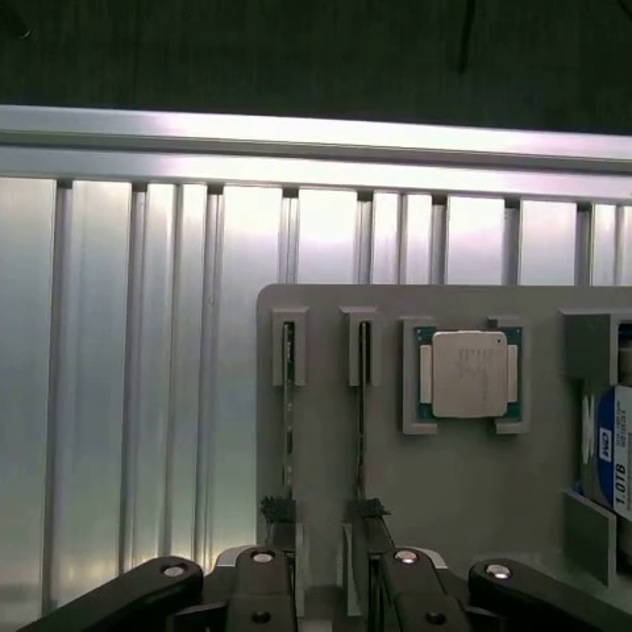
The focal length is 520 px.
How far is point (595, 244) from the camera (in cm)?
28.0
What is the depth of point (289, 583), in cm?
9.7
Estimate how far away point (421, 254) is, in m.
0.277
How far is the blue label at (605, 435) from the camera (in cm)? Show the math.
Actual size: about 4.9 cm
Opposite edges: (605, 394), (605, 497)
Size in pixels = 497 - 394 = 103 px
Distance from the camera = focal length * actual size / size in pixels = 520 * 4.9 / 103 = 24.7 cm
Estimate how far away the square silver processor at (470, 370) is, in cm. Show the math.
Actual size: about 4.2 cm
Opposite edges: (470, 332), (470, 418)
Size in pixels = 418 - 332 = 86 px
Distance from the camera = focal length * actual size / size in pixels = 520 * 4.2 / 86 = 25.4 cm
